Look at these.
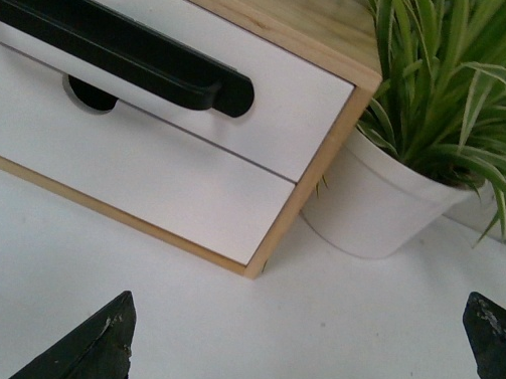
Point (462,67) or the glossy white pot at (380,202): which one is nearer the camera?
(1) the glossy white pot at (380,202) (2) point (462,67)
(2) point (462,67)
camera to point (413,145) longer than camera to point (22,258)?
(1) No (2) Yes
(2) Yes
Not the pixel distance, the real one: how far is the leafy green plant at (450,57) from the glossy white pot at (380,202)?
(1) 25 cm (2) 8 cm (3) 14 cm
(3) 14 cm
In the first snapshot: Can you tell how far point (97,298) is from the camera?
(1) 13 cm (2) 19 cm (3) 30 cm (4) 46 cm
(3) 30 cm
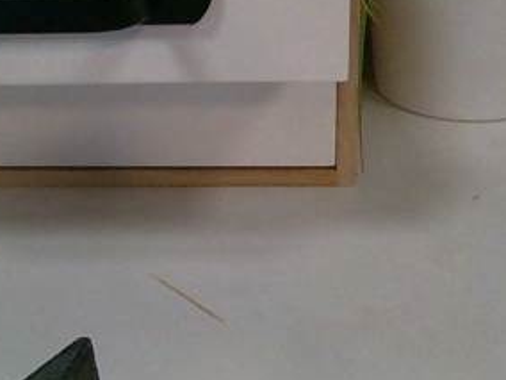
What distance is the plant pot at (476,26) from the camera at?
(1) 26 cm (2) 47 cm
(2) 47 cm
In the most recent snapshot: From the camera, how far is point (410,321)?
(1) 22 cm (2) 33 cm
(2) 33 cm
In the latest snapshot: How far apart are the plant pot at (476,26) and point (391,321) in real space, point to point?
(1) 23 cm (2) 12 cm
(1) 23 cm
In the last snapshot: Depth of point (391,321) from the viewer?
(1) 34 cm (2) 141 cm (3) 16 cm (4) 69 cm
(1) 34 cm
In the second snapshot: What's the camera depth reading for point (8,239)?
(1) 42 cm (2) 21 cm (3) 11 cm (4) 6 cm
(1) 42 cm
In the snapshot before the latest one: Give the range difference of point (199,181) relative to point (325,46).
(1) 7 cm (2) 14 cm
(1) 7 cm
